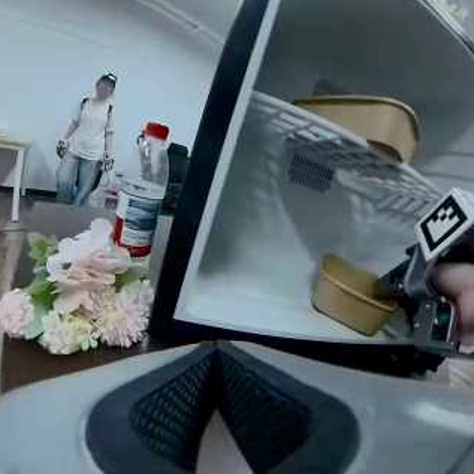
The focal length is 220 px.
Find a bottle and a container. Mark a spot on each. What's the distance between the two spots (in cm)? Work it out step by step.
Bottle: at (144, 180), depth ≈ 29.4 cm
Container: at (358, 307), depth ≈ 25.0 cm
Gap in the image plane ≈ 32.2 cm
Depth gap = 29.4 − 25.0 = 4.4 cm
Distance = √(gap in the image plane² + depth gap²) = √(32.2² + 4.4²) = 32.5 cm
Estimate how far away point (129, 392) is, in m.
0.06
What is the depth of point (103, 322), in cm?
18.7
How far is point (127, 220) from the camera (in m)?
0.30
